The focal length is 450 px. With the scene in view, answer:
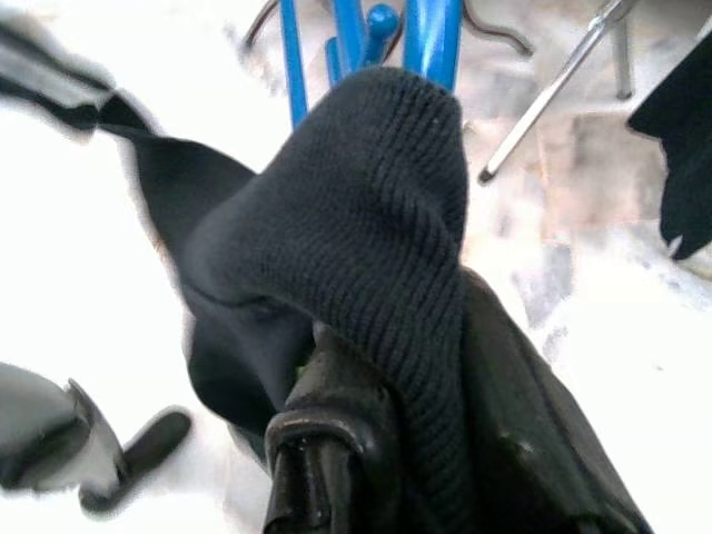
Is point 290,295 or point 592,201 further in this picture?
point 592,201

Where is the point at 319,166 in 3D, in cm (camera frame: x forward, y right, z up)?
(6.8, -0.5, 1.4)

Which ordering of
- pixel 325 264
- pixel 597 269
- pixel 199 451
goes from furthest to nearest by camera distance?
pixel 597 269, pixel 199 451, pixel 325 264

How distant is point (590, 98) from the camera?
1.097 metres

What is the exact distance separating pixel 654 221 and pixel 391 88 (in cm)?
106.4

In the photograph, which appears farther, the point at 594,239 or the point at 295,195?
the point at 594,239

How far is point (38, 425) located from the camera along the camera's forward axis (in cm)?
37.5

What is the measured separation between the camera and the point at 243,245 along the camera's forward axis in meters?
0.074

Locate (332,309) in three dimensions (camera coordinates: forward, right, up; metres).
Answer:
(0.060, -0.003, -0.006)

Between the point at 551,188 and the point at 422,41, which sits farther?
the point at 551,188

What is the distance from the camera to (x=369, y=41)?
90 mm

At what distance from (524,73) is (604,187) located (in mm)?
380

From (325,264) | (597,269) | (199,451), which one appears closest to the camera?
(325,264)

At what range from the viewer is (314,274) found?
6.2cm

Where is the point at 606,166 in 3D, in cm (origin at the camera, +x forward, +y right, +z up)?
(99.7, 56.0, 21.2)

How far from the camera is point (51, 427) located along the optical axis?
390mm

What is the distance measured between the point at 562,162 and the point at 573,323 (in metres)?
0.380

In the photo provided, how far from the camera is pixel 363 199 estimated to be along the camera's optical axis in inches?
2.50

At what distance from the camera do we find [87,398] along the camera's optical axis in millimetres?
433

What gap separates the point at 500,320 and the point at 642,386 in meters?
0.889

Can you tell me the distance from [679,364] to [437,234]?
0.951 meters

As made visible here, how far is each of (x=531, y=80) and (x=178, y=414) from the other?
1098 millimetres

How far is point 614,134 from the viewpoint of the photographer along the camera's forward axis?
103.9cm
